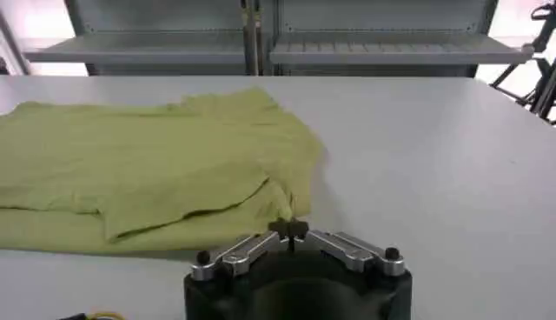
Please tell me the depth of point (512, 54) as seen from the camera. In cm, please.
83.0 centimeters

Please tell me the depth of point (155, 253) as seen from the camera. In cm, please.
31.0 centimeters

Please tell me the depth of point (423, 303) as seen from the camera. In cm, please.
25.4 centimeters

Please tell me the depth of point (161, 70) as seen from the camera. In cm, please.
99.3 centimeters

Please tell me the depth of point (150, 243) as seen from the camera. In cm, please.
30.7 centimeters

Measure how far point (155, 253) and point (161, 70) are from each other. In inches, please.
33.6 inches

